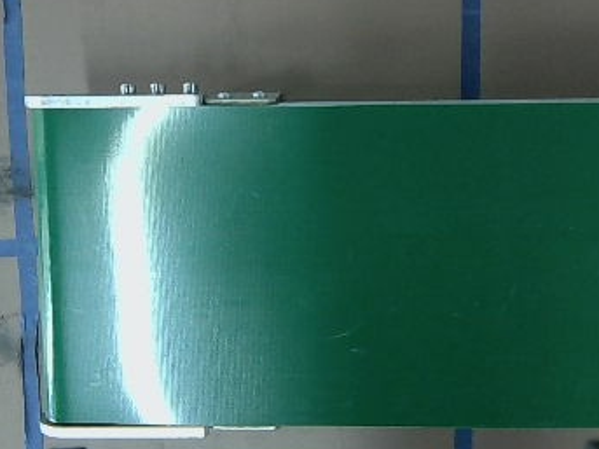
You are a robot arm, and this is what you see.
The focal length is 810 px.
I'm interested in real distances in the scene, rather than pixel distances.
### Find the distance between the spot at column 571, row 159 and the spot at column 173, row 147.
Around 17.8 cm, point to point.

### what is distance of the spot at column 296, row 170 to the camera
Roughly 36.5 cm.

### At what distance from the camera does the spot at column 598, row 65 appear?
The spot at column 598, row 65 sits about 42.2 cm away.

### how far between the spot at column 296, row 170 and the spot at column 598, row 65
Best guess: 17.7 cm.

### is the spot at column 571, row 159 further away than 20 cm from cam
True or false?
True

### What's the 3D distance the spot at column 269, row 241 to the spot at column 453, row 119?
9.9 cm or so.

